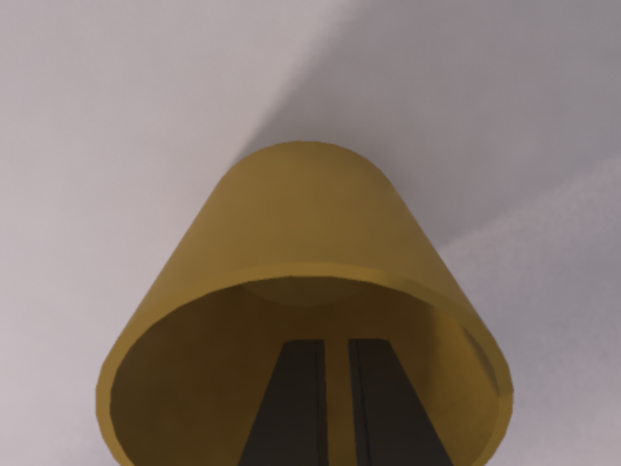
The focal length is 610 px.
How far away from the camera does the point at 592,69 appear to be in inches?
6.53

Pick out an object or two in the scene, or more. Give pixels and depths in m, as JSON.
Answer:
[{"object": "cup", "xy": [240, 330], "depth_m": 0.192}]

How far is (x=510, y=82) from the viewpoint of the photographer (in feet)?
0.551

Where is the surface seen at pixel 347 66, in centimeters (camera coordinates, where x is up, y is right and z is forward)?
(4.5, 1.0, 16.5)

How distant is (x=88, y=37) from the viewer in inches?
6.30

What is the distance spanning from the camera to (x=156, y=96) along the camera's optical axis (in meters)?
0.169

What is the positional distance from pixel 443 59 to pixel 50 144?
4.44 inches

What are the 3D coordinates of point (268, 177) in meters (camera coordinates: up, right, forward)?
(0.014, -0.010, 0.151)

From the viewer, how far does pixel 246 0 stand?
0.509 feet

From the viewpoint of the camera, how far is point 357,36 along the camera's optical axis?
0.160 meters

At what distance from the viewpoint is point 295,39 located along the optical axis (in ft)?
0.527

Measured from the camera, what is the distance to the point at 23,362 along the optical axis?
8.94 inches

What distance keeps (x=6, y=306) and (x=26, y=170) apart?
2.23 inches
